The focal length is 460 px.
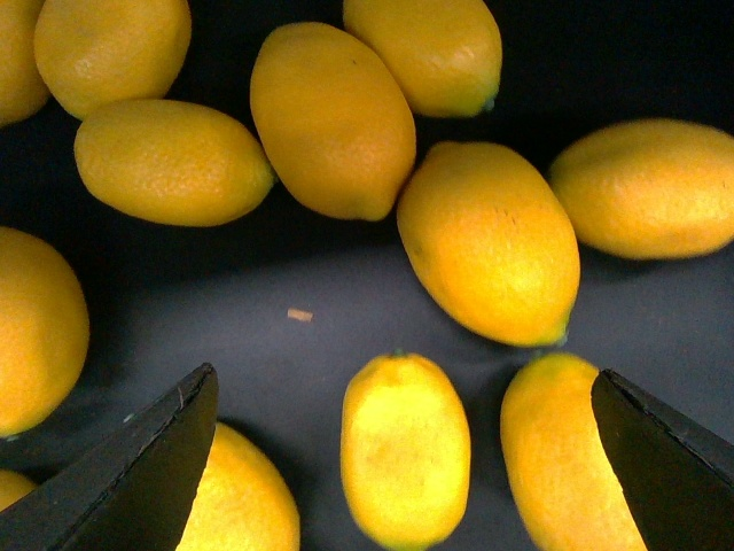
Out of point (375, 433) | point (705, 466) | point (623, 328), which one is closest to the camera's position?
point (705, 466)

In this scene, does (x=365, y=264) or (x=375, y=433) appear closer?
(x=375, y=433)

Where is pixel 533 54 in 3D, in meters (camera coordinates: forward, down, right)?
(0.233, -0.117, 0.086)

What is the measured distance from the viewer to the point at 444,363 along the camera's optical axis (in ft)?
0.692

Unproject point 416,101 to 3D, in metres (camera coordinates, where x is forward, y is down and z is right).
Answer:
(0.200, -0.079, 0.022)

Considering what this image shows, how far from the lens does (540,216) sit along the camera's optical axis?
0.543 ft

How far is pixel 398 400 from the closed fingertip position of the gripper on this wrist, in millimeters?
72

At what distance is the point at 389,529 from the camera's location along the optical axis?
16.1cm

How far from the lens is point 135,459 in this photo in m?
0.069

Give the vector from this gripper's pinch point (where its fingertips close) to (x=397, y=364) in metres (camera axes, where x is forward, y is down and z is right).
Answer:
(0.077, 0.010, 0.004)

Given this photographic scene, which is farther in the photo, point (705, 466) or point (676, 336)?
point (676, 336)

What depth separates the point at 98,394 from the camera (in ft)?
0.680

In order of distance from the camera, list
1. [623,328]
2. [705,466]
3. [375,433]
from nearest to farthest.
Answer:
[705,466]
[375,433]
[623,328]

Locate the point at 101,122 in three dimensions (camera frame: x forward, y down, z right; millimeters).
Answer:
(185, -65, -109)

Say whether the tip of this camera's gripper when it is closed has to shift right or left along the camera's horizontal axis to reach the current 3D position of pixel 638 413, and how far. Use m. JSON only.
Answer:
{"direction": "right", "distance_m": 0.043}

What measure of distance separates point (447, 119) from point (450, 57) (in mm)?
45

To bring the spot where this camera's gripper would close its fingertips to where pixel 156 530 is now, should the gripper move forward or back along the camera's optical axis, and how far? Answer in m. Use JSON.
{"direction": "back", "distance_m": 0.024}

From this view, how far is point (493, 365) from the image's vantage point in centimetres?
21.1

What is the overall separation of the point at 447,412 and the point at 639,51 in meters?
0.212

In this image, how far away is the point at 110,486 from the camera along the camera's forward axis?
0.064 metres

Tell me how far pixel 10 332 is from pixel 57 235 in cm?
6.7

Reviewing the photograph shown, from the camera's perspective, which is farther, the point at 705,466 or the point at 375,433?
the point at 375,433

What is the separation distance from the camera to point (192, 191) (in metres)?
0.183

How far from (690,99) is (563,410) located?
18.1 cm

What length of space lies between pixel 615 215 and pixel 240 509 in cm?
18.0

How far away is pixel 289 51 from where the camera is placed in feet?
0.589

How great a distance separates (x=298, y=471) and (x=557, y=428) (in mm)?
112
